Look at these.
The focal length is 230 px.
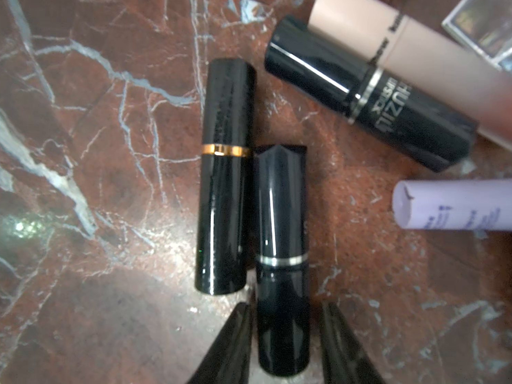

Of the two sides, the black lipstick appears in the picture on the right.
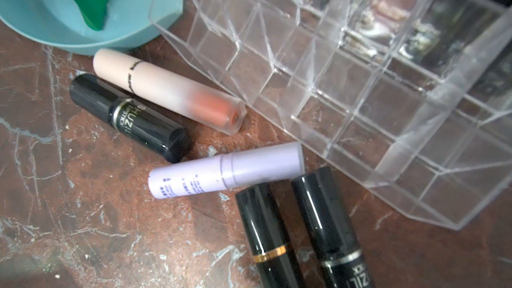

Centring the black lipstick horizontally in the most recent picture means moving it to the right.
